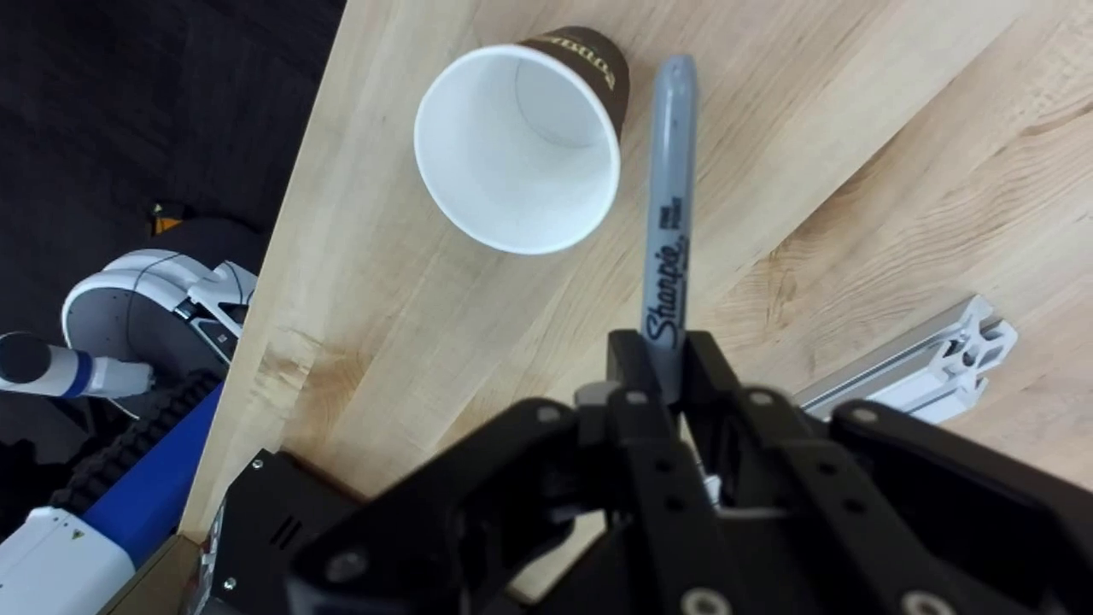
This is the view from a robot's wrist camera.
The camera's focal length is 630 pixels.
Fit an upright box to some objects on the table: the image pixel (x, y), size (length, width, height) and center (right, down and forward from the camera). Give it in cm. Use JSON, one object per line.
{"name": "paper cup", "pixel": [517, 144], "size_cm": [8.8, 8.7, 11.0], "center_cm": [0.3, -9.1, 30.3]}

